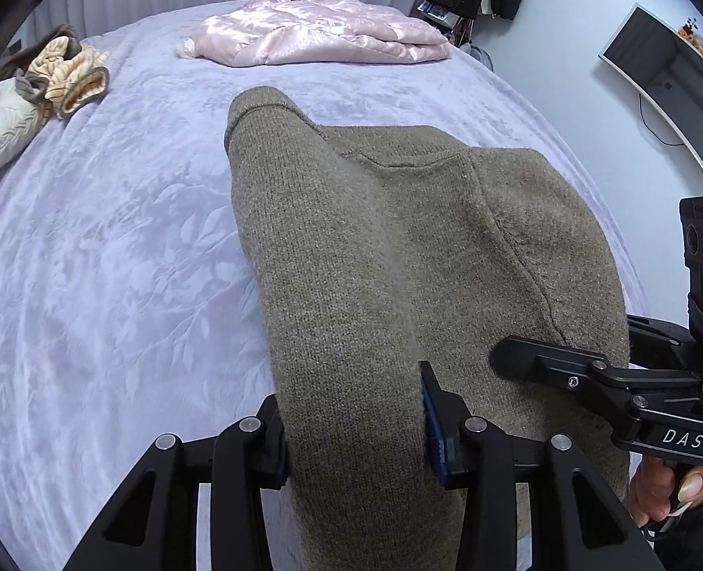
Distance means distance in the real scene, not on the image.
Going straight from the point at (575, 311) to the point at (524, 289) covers 2.9 centimetres.
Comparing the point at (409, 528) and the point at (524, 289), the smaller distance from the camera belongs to the point at (409, 528).
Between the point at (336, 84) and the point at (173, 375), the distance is 46.3 centimetres.
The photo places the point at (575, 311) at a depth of 11.1 centimetres.
